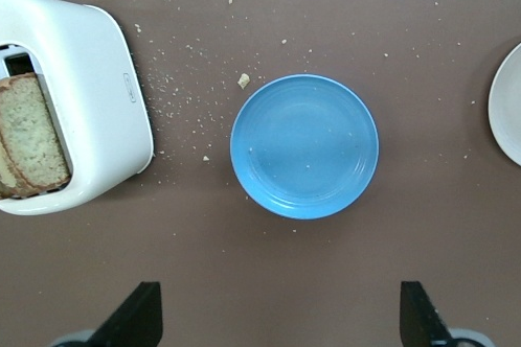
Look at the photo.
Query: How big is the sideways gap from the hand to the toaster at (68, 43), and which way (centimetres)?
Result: left 23.1 cm
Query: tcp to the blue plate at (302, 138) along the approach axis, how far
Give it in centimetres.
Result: 39.5 cm
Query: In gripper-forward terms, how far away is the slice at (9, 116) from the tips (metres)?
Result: 0.211 m
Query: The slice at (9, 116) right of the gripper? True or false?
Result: false
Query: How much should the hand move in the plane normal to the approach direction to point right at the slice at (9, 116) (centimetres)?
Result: left 26.5 cm, up 6.3 cm
